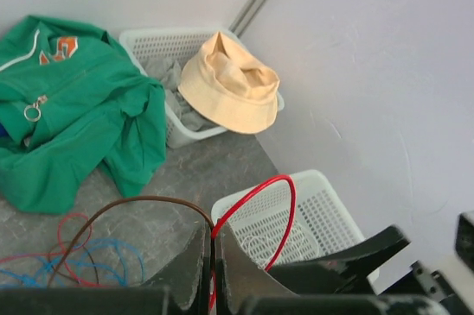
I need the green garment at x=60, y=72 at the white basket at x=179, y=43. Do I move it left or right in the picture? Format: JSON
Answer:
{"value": "right"}
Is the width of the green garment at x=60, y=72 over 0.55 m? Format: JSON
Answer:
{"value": false}
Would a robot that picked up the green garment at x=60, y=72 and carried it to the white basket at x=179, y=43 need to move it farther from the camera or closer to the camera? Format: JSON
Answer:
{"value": "farther"}
